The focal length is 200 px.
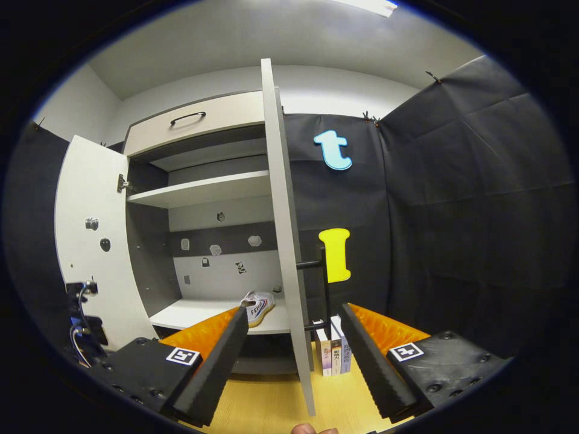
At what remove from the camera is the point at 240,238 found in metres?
0.723

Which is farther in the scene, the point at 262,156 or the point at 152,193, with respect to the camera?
the point at 262,156

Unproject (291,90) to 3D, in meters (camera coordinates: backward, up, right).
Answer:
(-1.088, 1.011, 0.009)

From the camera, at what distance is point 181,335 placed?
0.280 feet

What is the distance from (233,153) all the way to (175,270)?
0.593m

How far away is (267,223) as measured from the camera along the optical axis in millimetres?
733

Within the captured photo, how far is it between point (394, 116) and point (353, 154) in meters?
0.407

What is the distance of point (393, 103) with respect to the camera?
1.163m

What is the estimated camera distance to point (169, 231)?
0.710m

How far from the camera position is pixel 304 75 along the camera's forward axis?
3.691 ft

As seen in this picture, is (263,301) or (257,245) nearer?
(263,301)

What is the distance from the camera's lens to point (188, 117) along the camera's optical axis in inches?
17.85

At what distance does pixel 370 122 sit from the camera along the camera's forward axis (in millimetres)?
1088

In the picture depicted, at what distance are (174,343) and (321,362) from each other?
655mm

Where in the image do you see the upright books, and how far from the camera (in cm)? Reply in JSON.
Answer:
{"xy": [326, 354], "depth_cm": 45.8}

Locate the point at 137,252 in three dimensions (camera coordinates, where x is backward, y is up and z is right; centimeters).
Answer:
(-47.4, -12.5, -48.8)

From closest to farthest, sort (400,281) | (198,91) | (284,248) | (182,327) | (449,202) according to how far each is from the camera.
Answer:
1. (284,248)
2. (182,327)
3. (449,202)
4. (400,281)
5. (198,91)

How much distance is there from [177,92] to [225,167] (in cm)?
103.9
